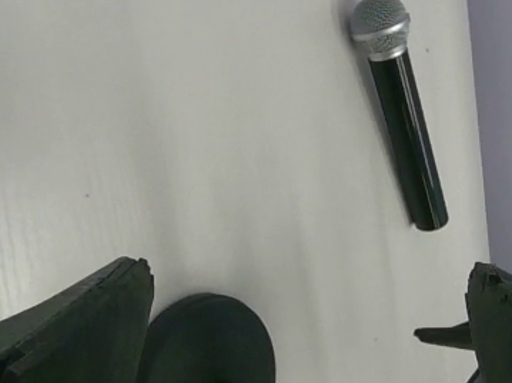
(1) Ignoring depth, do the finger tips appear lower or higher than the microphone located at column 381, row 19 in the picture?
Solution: Lower
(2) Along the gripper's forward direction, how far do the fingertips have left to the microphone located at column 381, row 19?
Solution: 323 mm
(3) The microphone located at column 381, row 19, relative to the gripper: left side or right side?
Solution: Right
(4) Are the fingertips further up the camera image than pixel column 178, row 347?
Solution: Yes
